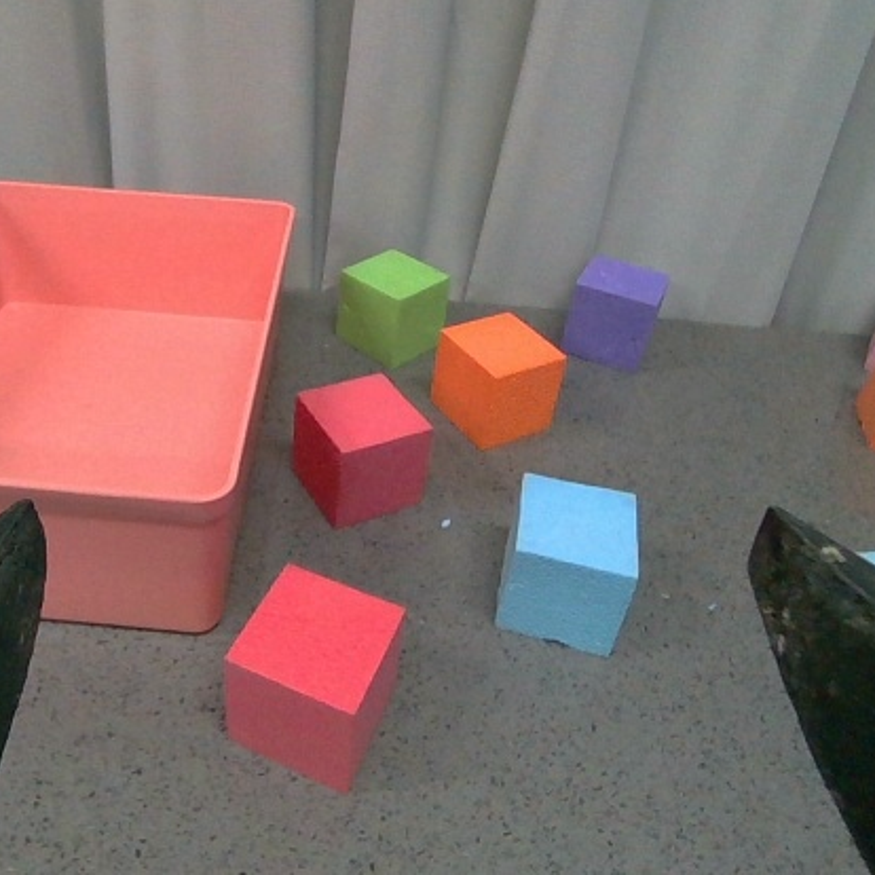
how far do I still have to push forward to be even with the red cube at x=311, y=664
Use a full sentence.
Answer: The approach-axis offset between the TCP and the red cube at x=311, y=664 is 16.0 centimeters.
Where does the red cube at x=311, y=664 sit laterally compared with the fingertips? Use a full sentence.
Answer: Compared with the fingertips, the red cube at x=311, y=664 sits off to the side by 1.1 centimeters left.
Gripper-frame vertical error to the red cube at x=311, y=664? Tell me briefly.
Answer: Shift 20.5 centimeters down.
